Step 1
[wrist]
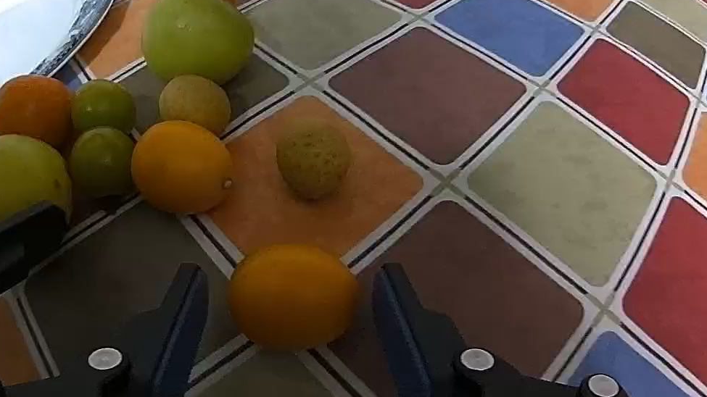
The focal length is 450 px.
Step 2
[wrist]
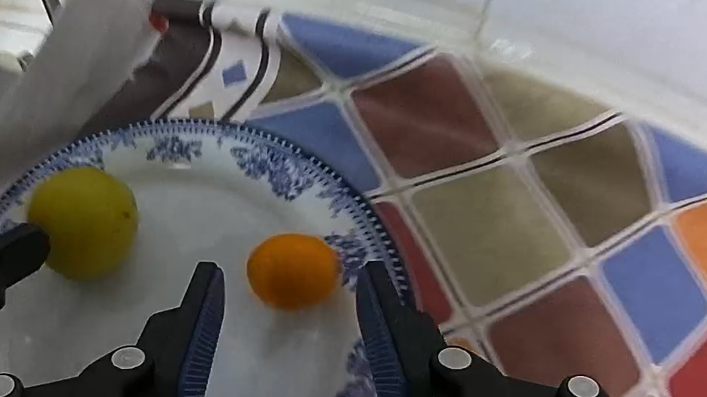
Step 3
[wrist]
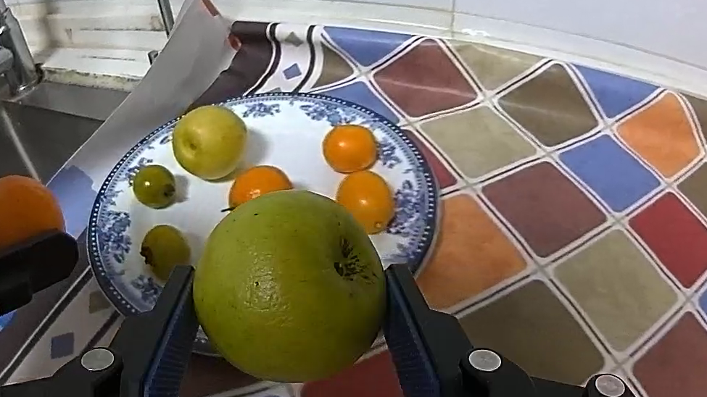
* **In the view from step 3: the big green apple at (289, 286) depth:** 91 mm.
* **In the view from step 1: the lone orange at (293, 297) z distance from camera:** 113 mm.
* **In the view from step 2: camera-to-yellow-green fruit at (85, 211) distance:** 162 mm.
